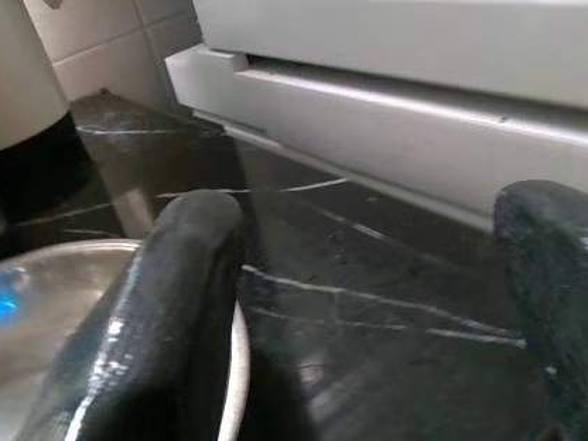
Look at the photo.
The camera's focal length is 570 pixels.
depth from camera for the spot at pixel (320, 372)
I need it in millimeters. approximately 210mm
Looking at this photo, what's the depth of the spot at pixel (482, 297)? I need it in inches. approximately 8.9in
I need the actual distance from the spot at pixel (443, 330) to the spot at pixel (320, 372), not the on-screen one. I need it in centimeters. approximately 4.9cm
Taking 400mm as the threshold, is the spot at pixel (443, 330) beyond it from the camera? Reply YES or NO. NO
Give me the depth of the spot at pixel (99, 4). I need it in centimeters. approximately 56.7cm
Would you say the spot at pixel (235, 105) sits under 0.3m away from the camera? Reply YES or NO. NO
